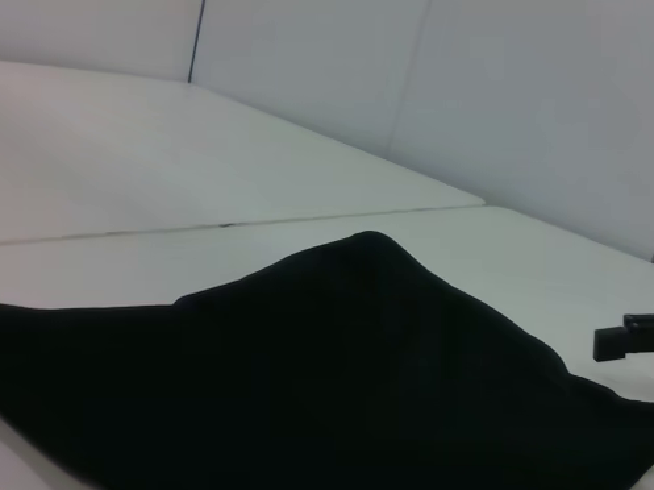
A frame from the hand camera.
[INFO] point (201, 100) camera distance: 44.5 inches
[INFO] depth at point (221, 30): 47.5 inches
[INFO] point (325, 11) distance from lens: 43.1 inches
[INFO] measured depth of point (307, 24): 44.0 inches
[INFO] Euclidean point (440, 13)–point (201, 100): 13.9 inches
[INFO] point (111, 38) to point (352, 136) straight line: 14.4 inches
[INFO] point (111, 38) observed depth: 44.6 inches
